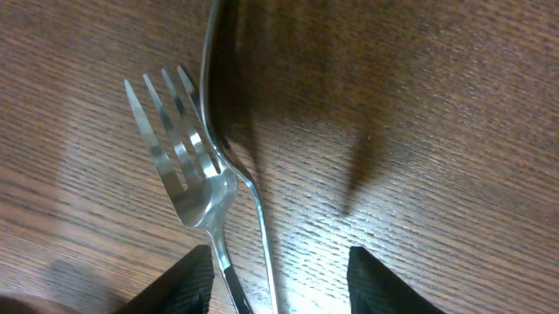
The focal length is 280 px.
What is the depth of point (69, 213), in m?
0.122
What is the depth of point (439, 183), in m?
0.101
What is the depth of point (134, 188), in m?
0.114
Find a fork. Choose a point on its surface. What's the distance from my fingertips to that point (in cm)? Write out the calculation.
Where the fingertips would meet: at (276, 260), depth ≈ 9.5 cm
Fork: at (203, 201), depth ≈ 10.5 cm
Ahead = object depth − fingertip depth = 10.5 − 9.5 = 1.0 cm
Right of the fingertips ≈ -2.7 cm
Down from the fingertips ≈ -1.8 cm
Total distance = √(ahead² + right² + down²) = √(1.0² + (-2.7)² + (-1.8)²) = 3.4 cm
